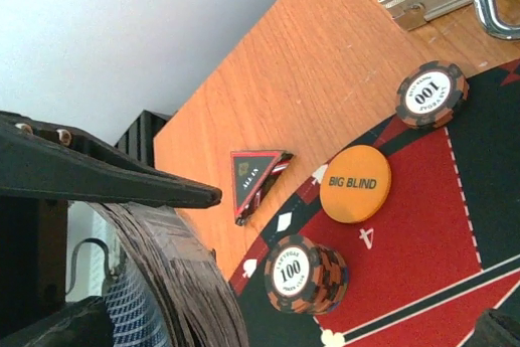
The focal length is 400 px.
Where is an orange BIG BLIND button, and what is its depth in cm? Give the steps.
Position in the image: (356, 181)
Edge pixels: (343, 223), (368, 146)
Size in the image = √((368 − 343)² + (223 − 146)²) = 81 px
Real size ≈ 4.8 cm
Distance = focal length × real size ÷ size in the image = 400 × 4.8 ÷ 81 = 23.7 cm
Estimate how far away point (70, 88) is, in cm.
47.2
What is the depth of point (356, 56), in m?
0.28
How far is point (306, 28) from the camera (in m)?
0.33
